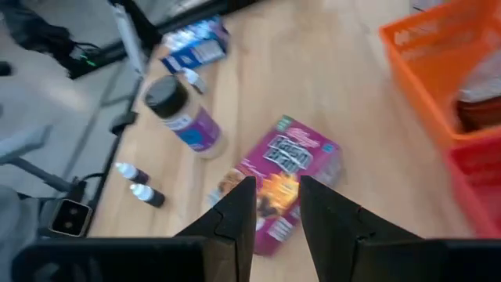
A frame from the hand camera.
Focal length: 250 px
tcp to the purple Raisin Bran box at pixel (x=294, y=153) along the approach axis, how far
[a] 7.8 centimeters
[b] 12.4 centimeters
Answer: b
What left-right shift would put the TCP in line with the purple Raisin Bran box?
[a] 3.0 centimeters to the left
[b] 3.0 centimeters to the right
Answer: b
